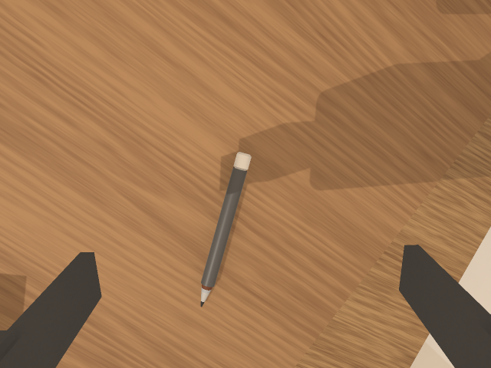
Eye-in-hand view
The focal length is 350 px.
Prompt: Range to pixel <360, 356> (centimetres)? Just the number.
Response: 21.5

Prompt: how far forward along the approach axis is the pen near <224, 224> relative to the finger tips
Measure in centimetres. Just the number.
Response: 6.8

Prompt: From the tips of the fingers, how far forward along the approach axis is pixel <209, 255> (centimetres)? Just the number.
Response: 6.7

